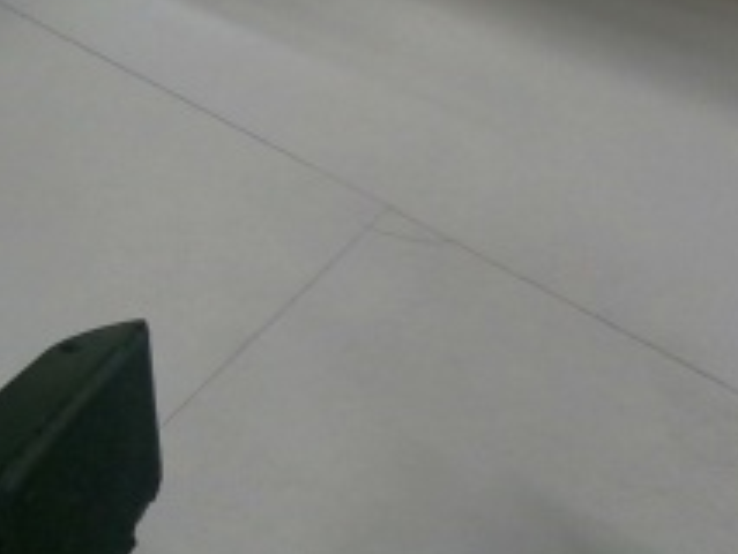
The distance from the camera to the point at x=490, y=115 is 8 in.
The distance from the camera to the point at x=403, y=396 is 6 in.
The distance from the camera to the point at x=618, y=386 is 6 in.
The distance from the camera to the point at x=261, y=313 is 6 in.
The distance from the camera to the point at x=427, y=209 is 7 in.
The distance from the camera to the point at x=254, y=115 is 8 in.
